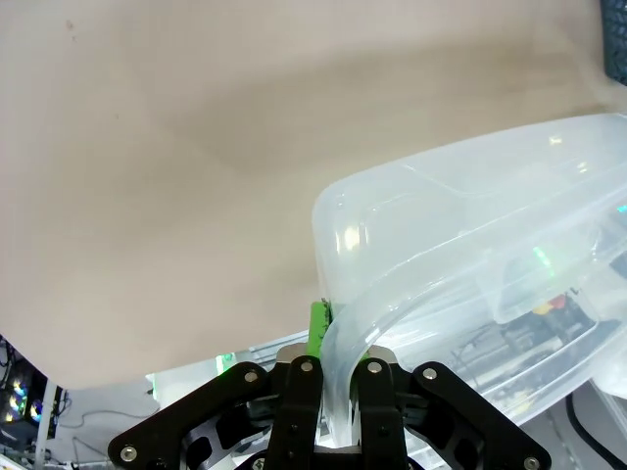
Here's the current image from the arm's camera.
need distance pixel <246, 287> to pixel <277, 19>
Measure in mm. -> about 276 millimetres
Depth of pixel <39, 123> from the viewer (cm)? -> about 23.0 centimetres
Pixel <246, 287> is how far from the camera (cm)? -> about 39.1 centimetres
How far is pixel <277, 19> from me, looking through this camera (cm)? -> about 23.6 centimetres
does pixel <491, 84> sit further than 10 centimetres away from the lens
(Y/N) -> Y
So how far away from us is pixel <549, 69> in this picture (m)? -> about 0.304 metres
